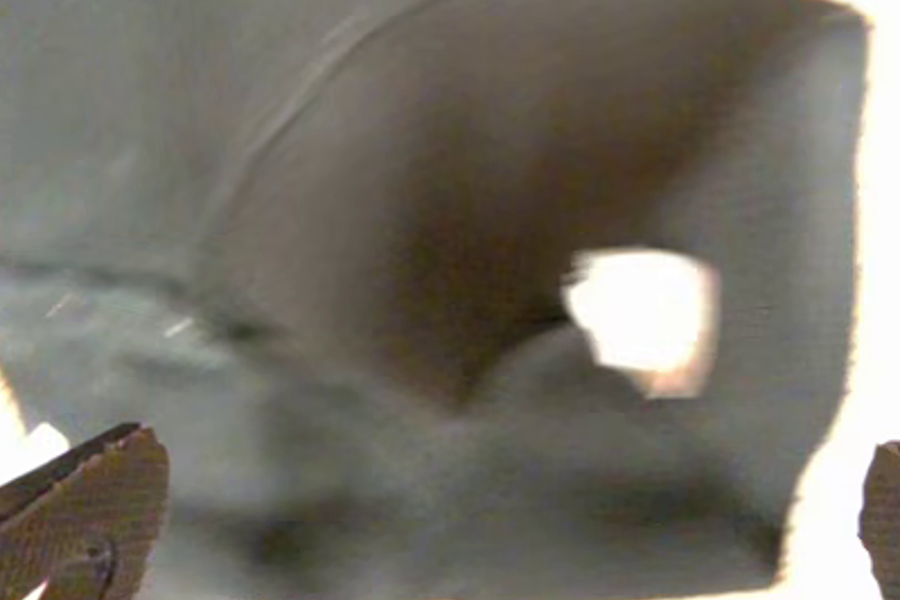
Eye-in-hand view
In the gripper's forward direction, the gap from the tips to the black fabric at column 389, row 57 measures 4in.
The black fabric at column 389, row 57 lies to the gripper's left.
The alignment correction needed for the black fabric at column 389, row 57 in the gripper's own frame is 1in left and 1in up.
